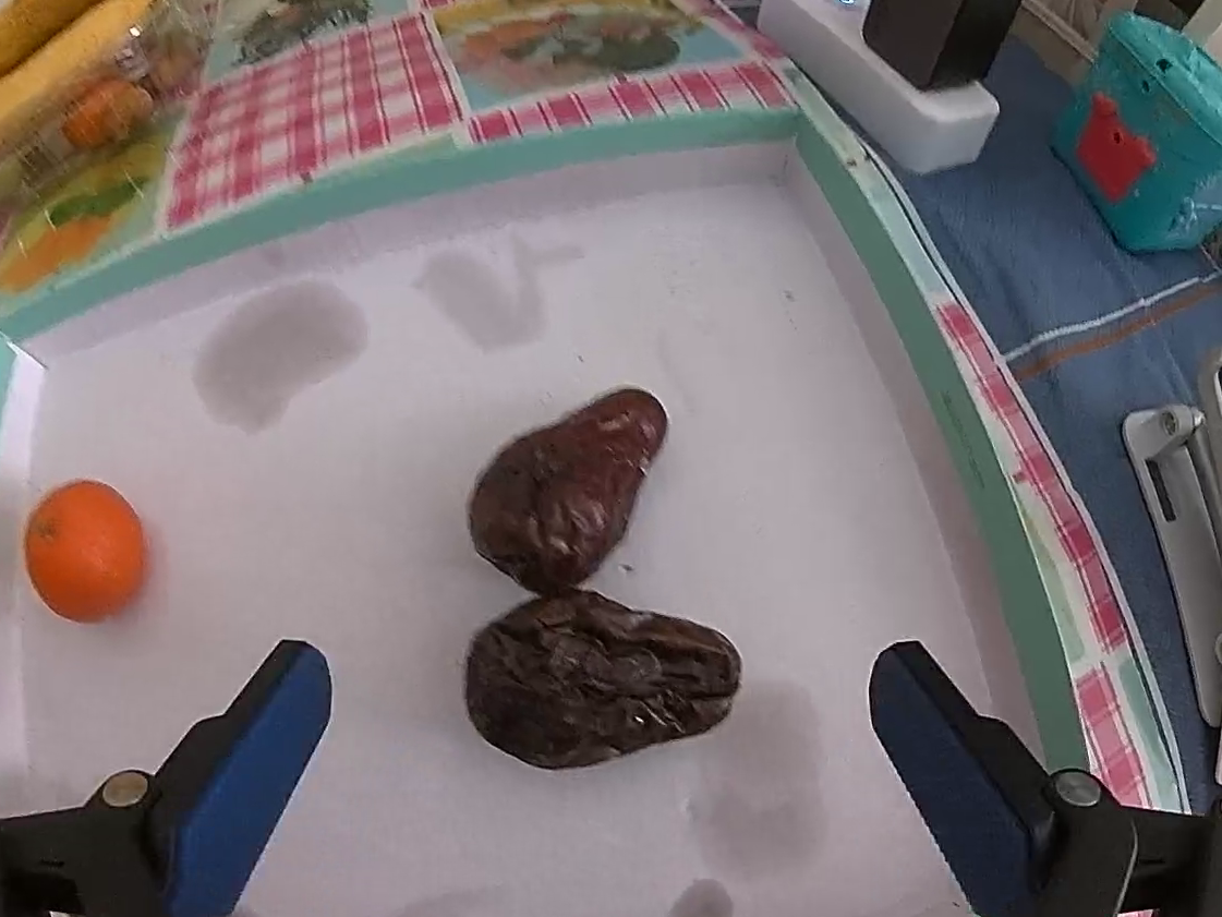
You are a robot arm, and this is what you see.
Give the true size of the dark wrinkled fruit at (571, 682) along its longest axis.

5.6 centimeters.

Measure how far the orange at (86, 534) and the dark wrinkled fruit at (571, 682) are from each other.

13.0 centimeters.

